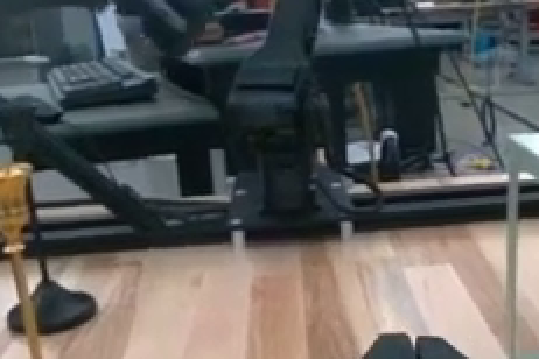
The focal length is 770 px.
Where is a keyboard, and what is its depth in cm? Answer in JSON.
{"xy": [99, 82], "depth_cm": 124.6}
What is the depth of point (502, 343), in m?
0.52
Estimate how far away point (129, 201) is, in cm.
74.1
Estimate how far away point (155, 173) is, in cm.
113.1
